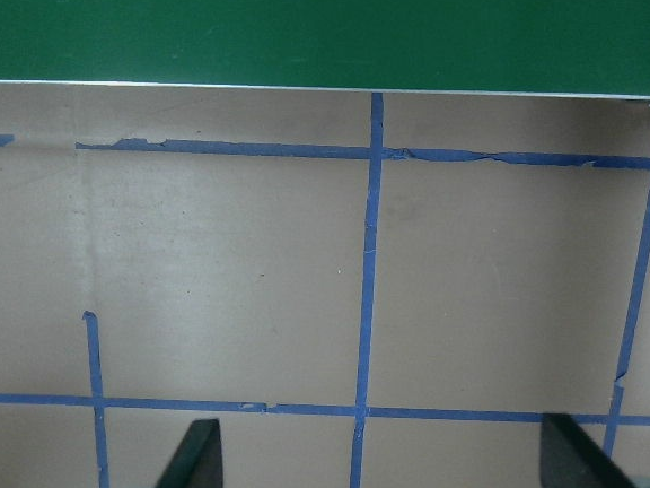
From where the picture was taken, pixel (x=128, y=311) is about 48 cm away.
The segment joining pixel (x=0, y=375) and pixel (x=449, y=476) has a length of 44 cm.
Going straight from pixel (x=392, y=99) to pixel (x=331, y=459) covers 34 cm.
Seen from the camera, pixel (x=331, y=459) lies further off than pixel (x=64, y=45) by about 16 cm.
The camera sees pixel (x=449, y=476) at a depth of 51 cm.
The 3D distance between pixel (x=128, y=311) and pixel (x=649, y=311) comes to 47 cm.
The depth of pixel (x=649, y=311) is 47 cm.
